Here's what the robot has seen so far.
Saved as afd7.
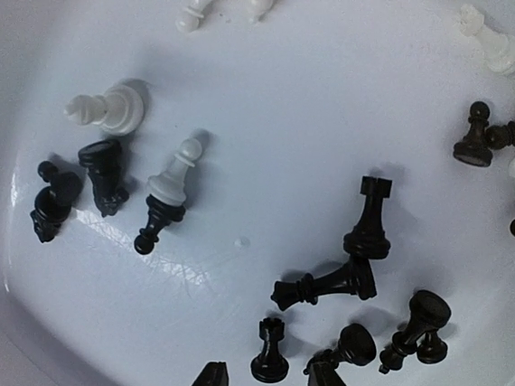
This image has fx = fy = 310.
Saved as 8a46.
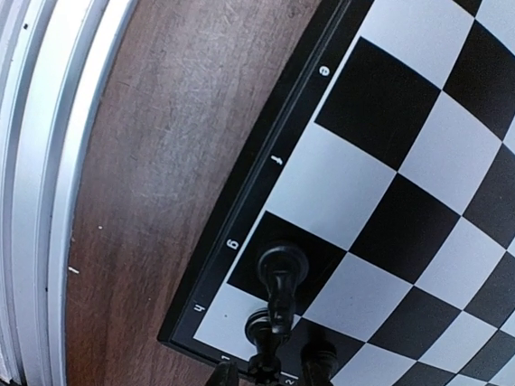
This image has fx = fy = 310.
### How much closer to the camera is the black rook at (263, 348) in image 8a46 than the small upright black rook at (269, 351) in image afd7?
0.031 metres.

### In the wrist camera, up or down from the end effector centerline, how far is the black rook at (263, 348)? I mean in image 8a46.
Up 0.009 metres.

